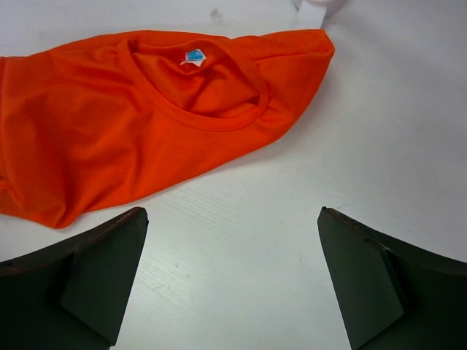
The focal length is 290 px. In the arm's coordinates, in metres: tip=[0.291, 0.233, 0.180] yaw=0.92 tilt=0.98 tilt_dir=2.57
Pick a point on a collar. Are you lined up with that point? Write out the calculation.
Collar: pixel (219, 120)
Where the gripper would land if lowered vertically: (253, 211)
Error right in the image ≈ -0.034 m
Error up in the image ≈ 0.097 m
Image right, in the arm's axes = (cos(yaw), sin(yaw)) = (cos(0.92), sin(0.92)) = (0.606, 0.796)
Image up, in the arm's axes = (-sin(yaw), cos(yaw)) = (-0.796, 0.606)
Move = error right × image right + error up × image up = -0.034 × (0.606, 0.796) + 0.097 × (-0.796, 0.606) = (-0.098, 0.032) m
Target = tip + move = (0.291, 0.233) + (-0.098, 0.032) = (0.193, 0.265) m
Length of the move = √((-0.098)² + 0.032²) = 0.103 m
Lined up (within 0.02 m)? 0.103 ≥ 0.02, so no
